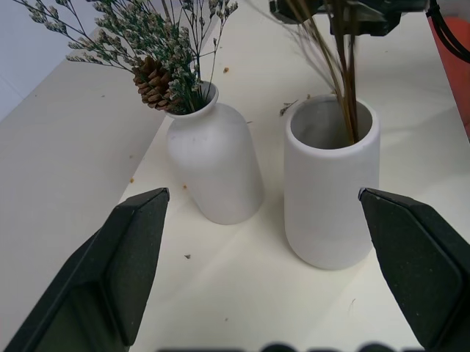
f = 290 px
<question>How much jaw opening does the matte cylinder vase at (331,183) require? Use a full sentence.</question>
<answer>To fit around the matte cylinder vase at (331,183), the fingers should spread 2.4 inches.</answer>
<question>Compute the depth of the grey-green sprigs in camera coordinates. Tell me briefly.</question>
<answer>The depth at the grey-green sprigs is 6.7 inches.</answer>
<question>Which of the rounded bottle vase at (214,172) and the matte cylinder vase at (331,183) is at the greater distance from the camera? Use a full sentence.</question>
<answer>Of the rounded bottle vase at (214,172) and the matte cylinder vase at (331,183), the one with the larger depth is the rounded bottle vase.</answer>
